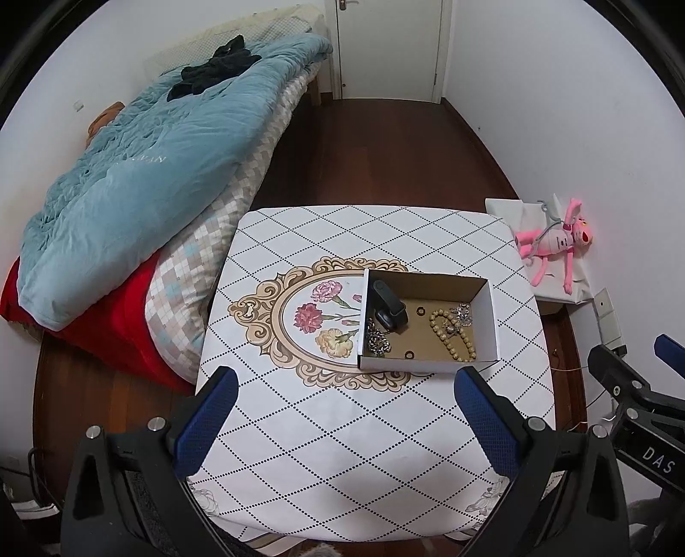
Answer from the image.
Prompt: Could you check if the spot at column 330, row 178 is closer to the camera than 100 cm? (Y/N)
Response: N.

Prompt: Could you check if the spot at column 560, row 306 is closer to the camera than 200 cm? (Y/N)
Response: Y.

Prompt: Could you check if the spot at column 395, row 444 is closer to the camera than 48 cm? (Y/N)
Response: Y.

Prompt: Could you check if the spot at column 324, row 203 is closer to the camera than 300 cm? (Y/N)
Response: Y.

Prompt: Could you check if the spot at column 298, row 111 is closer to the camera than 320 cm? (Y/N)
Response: Y.

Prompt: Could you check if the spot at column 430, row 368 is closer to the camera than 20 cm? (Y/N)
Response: N.

